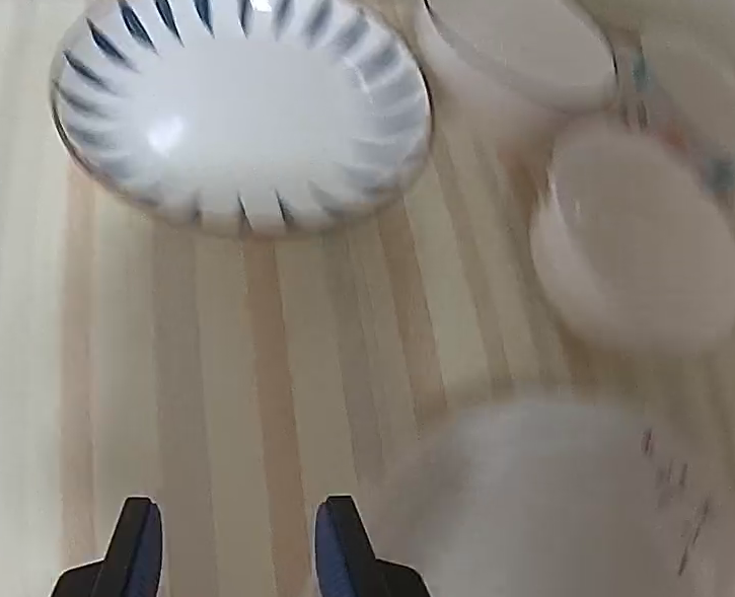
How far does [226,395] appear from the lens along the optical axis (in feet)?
0.735

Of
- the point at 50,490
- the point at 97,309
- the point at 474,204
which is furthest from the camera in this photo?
the point at 474,204

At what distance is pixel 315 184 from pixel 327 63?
0.082 m

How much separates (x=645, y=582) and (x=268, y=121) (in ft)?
0.871

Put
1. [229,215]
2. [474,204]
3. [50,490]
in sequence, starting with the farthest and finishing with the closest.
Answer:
[474,204], [229,215], [50,490]

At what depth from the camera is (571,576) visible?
8.64 inches

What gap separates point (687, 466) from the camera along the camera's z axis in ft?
0.765

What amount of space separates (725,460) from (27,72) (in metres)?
0.404

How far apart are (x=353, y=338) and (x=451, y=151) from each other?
11.7cm

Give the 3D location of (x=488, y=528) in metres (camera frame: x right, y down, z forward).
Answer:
(0.047, 0.082, 0.215)

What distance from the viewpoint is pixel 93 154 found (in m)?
0.250

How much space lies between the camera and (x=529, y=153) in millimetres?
318

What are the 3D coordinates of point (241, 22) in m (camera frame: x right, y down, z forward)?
(-0.061, -0.149, 0.308)

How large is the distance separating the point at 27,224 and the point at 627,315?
255mm

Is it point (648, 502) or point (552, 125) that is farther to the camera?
point (552, 125)

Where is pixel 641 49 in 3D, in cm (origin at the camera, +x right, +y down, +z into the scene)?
(15.9, -13.9, 30.7)

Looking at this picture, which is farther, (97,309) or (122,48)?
(122,48)

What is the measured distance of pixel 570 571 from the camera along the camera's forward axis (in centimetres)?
22.0

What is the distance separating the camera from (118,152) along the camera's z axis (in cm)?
25.7

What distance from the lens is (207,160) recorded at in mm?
266

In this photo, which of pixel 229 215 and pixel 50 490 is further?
pixel 229 215

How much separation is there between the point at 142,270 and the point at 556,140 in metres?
0.195

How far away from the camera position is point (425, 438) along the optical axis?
0.783 ft
